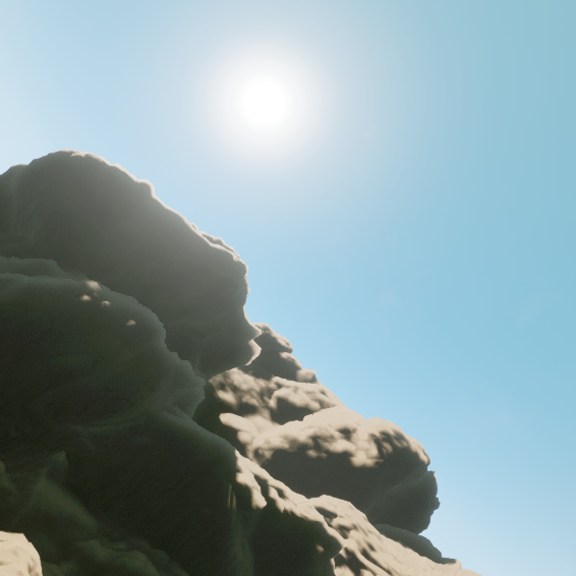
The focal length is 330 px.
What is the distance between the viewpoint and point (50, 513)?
19.7 m

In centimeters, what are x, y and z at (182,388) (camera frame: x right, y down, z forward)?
(-1278, 1199, 3920)

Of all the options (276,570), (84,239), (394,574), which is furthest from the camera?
(394,574)

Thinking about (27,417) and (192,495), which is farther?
(192,495)

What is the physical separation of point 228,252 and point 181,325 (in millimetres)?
14232

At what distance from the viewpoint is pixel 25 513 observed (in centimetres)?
1803

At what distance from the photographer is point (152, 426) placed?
3091 centimetres

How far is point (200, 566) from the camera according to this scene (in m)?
26.2

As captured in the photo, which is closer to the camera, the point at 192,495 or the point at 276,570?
the point at 192,495

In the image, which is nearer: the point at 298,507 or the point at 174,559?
the point at 174,559

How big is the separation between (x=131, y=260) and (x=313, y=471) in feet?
214

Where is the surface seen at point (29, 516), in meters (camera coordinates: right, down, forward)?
(-14.50, 12.71, 18.18)

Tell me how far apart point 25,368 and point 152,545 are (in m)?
17.1

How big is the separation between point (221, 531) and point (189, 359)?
84.6ft

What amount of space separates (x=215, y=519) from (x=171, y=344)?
81.5 feet

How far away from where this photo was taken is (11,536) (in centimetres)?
1457

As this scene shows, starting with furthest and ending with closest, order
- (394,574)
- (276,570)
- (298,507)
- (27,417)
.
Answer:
(394,574)
(298,507)
(276,570)
(27,417)

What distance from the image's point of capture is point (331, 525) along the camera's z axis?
6036cm

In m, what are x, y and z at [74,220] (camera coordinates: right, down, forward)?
(-29.69, -9.42, 43.94)

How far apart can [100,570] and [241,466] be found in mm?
15580

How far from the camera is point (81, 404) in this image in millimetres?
25781

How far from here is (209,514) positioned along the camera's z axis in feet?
97.0

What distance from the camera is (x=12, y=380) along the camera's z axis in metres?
24.4
